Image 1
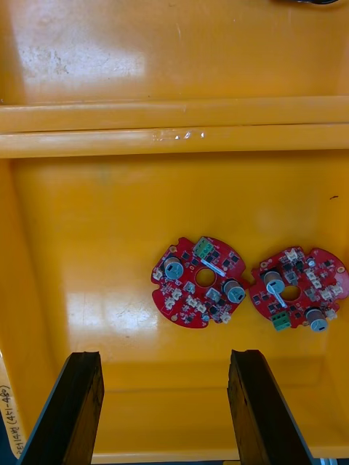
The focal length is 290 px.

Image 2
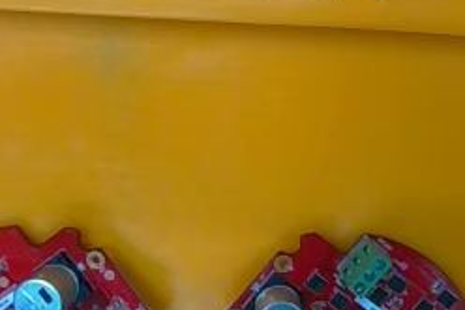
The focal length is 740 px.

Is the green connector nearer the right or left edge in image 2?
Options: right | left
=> right
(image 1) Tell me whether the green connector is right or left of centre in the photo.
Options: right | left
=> right
